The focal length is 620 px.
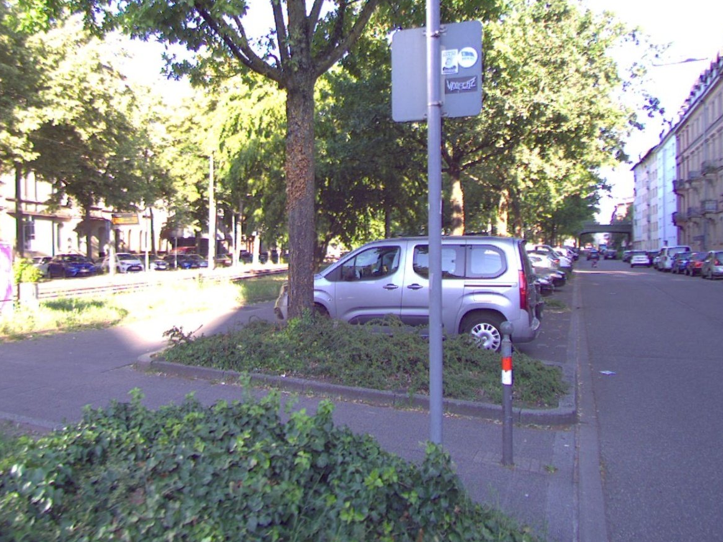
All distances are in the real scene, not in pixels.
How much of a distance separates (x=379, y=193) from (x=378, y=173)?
3.40 m

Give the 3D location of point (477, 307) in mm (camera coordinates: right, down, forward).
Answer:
(1722, 536, 9693)

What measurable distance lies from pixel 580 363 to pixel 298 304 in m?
4.13

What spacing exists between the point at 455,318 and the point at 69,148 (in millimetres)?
25844

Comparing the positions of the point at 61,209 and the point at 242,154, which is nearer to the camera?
the point at 242,154

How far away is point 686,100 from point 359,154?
68429 millimetres

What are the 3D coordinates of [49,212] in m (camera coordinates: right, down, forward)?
(-21.93, -3.90, 41.02)

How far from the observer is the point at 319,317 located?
818 centimetres

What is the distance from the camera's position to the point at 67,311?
35.5ft

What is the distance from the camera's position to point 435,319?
31.4 ft

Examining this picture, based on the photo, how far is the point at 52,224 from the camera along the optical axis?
4691 cm

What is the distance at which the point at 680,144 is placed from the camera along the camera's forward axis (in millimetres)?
83464

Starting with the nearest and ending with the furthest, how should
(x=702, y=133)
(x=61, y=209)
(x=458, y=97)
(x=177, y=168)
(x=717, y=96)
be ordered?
(x=458, y=97), (x=177, y=168), (x=61, y=209), (x=717, y=96), (x=702, y=133)

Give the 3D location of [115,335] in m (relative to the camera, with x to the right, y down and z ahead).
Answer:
(-4.08, 1.04, 9.87)

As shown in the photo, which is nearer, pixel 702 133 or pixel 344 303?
pixel 344 303

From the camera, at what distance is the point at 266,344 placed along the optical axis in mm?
7494

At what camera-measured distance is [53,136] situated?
26.1 m

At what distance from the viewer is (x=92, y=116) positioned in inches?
1067

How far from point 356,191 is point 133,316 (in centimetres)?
1577

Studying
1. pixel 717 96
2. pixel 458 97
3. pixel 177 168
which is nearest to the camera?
pixel 458 97

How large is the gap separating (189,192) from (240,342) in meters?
38.8

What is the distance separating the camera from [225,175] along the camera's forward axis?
23957 millimetres

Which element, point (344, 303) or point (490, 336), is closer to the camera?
point (490, 336)
